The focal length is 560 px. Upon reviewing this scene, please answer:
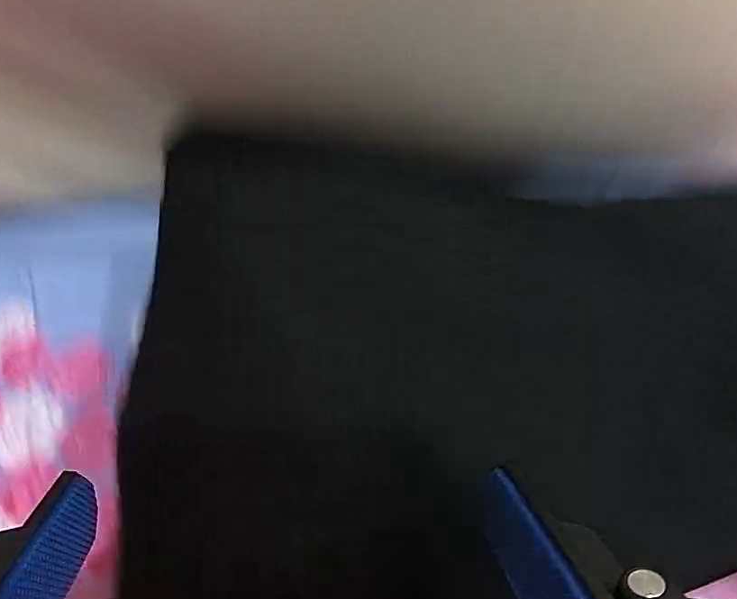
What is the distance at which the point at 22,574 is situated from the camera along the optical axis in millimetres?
70

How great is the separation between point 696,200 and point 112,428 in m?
0.274

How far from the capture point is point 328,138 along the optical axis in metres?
0.236

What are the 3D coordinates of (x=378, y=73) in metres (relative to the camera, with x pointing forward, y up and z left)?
(0.202, 0.087, -0.006)

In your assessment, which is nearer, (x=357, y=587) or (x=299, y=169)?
(x=357, y=587)

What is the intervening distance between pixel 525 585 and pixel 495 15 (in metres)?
0.173

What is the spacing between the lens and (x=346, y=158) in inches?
8.78

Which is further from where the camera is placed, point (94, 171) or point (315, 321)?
point (94, 171)

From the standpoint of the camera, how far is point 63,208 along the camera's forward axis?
0.915 feet

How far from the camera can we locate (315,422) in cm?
14.7

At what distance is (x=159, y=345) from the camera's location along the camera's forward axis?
0.164 meters

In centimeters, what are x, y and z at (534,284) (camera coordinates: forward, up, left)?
(18.9, 0.6, -5.9)

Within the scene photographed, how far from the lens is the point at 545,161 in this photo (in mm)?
250

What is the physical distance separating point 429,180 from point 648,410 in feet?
0.400

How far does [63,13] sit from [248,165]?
0.096m

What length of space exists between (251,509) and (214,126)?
0.550 ft

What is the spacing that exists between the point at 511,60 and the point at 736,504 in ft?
0.572

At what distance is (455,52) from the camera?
19.1cm

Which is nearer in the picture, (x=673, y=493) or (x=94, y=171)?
(x=673, y=493)

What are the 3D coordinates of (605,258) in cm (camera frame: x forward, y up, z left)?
(20.2, 1.6, -9.3)

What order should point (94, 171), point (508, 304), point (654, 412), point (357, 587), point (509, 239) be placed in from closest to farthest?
1. point (357, 587)
2. point (654, 412)
3. point (508, 304)
4. point (509, 239)
5. point (94, 171)

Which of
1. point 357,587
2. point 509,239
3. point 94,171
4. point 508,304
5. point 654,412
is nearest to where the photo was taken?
point 357,587

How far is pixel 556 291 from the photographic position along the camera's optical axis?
0.617ft
